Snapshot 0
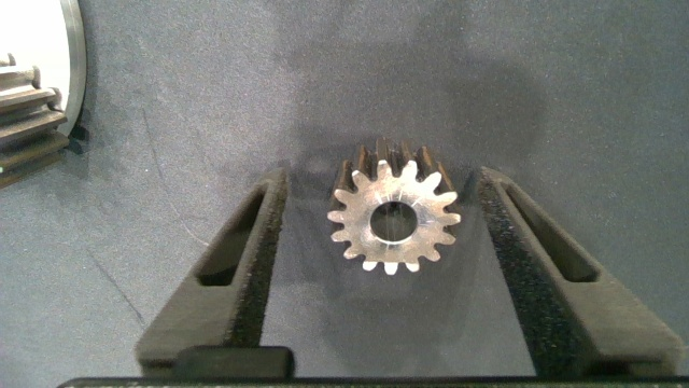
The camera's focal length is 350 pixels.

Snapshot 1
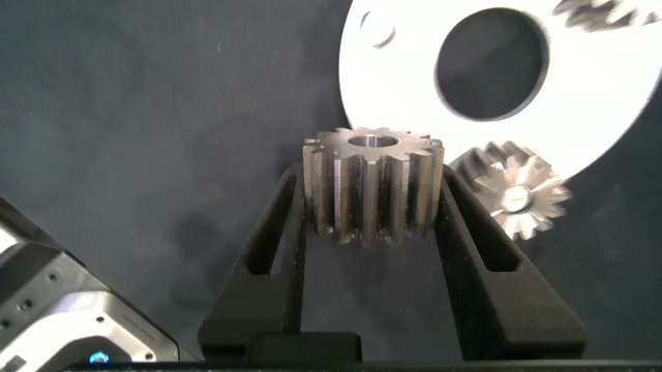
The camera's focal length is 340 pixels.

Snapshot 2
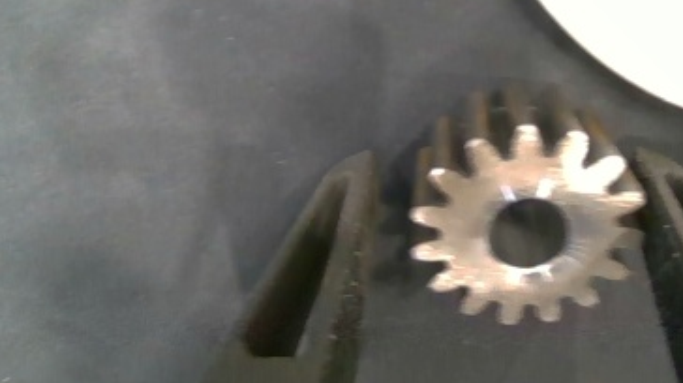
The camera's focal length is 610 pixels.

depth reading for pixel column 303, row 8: 11.8 cm
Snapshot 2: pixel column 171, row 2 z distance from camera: 12.2 cm
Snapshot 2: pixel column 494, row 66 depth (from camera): 11.7 cm
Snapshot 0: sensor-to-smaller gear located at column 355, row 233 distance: 11.3 cm
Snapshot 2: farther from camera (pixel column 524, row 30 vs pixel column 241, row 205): Pixel column 241, row 205
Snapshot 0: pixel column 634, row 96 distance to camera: 11.4 cm
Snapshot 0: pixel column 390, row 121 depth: 12.1 cm
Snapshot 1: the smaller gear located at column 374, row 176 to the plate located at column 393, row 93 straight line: 8.5 cm
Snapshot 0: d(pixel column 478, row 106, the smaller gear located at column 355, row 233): 5.9 cm
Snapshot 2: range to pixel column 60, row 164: 14.2 cm
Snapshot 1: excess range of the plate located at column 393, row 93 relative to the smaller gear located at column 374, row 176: 7.1 cm
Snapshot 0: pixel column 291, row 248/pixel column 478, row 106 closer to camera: Pixel column 478, row 106
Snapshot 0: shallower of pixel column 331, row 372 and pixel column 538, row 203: Pixel column 538, row 203
